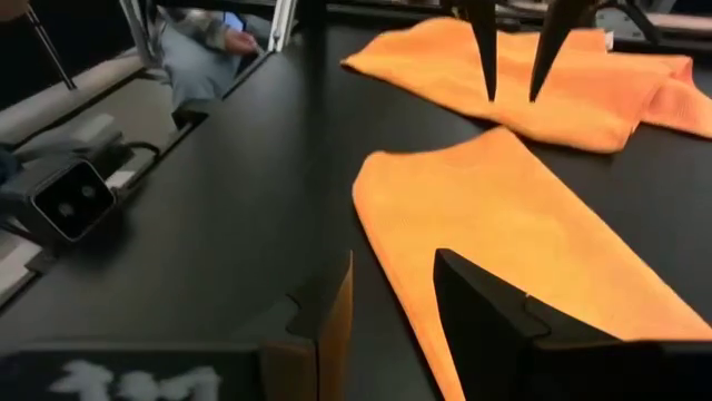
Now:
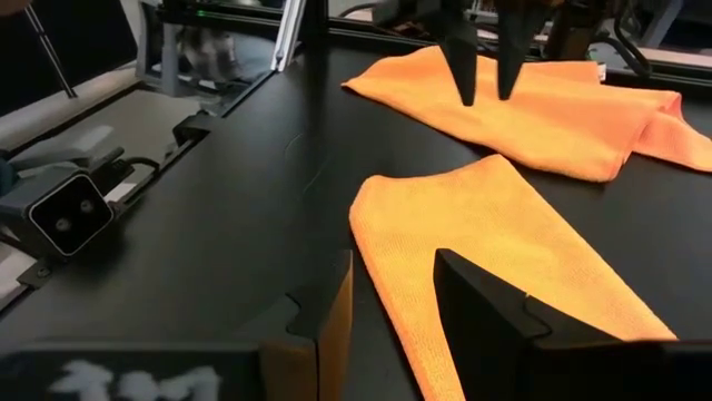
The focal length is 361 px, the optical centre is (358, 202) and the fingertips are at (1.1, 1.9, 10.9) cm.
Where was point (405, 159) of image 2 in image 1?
[408, 134]
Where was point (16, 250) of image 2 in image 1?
[21, 237]
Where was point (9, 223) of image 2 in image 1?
[16, 212]
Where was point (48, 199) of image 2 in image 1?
[50, 185]
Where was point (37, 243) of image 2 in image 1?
[42, 230]
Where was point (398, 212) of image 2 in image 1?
[402, 189]
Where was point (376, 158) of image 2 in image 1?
[378, 134]
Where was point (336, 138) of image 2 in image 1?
[337, 117]
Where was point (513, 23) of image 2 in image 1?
out of view
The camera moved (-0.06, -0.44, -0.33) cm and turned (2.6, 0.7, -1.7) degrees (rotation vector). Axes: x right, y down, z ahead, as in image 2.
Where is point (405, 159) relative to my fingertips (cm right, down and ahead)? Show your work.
In image 1: (408, 134)
Lens distortion: small
With the camera's turn undone = (408, 134) rotated by (-2.6, -0.7, 1.7) degrees = (405, 152)
Shift in y = 152 - 159 = -7 px, too small to triangulate
Estimated depth ~ 33.4 cm
Right of the camera = (x - centre x) * depth / focal length = (405 - 358) * 33.4 / 361 = 4.3 cm
Down from the camera = (y - centre y) * depth / focal length = (159 - 202) * 33.4 / 361 = -4.0 cm
Offset = (right, down, depth) - fingertips = (4.3, -4.0, 33.4) - (1.1, 1.9, 10.9) = (3.2, -5.9, 22.5) cm
Is that point where the fingertips would close? no
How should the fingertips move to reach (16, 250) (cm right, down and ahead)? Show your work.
In image 1: (21, 237)
Lens distortion: small
With the camera's turn undone = (21, 237) rotated by (-2.6, -0.7, 1.7) degrees = (10, 244)
Shift in x = 10 - 16 = -6 px, too small to triangulate
Estimated depth ~ 23.1 cm
Right of the camera ~ -22.2 cm
Down from the camera ~ 3.1 cm
Offset = (right, down, depth) - fingertips = (-22.2, 3.1, 23.1) - (1.1, 1.9, 10.9) = (-23.3, 1.2, 12.2) cm
Is that point where the fingertips would close? no
